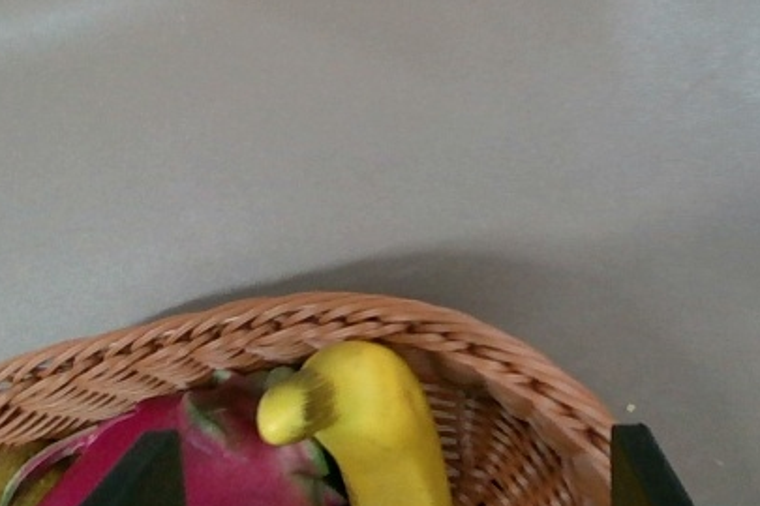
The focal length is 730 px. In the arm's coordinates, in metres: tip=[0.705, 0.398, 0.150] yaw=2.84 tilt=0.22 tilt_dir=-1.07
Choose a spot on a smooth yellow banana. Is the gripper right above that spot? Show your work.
Smooth yellow banana: at (355, 398)
Going straight down, the gripper lands at: (449, 360)
Offset right in the image ≈ -0.027 m
Offset up in the image ≈ -0.007 m
Image right, in the arm's axes = (cos(yaw), sin(yaw)) = (cos(2.84), sin(2.84)) = (-0.955, 0.297)
Image up, in the arm's axes = (-sin(yaw), cos(yaw)) = (-0.297, -0.955)
Move = offset right * image right + offset up * image up = -0.027 * (-0.955, 0.297) + (-0.007) * (-0.297, -0.955) = (0.028, -0.001) m
Goal = tip + move = (0.705, 0.398) + (0.028, -0.001) = (0.733, 0.397) m
Distance to move = sqrt(0.028^2 + (-0.001)^2) = 0.028 m
Lined up (within 0.02 m)? 0.028 >= 0.02, so no
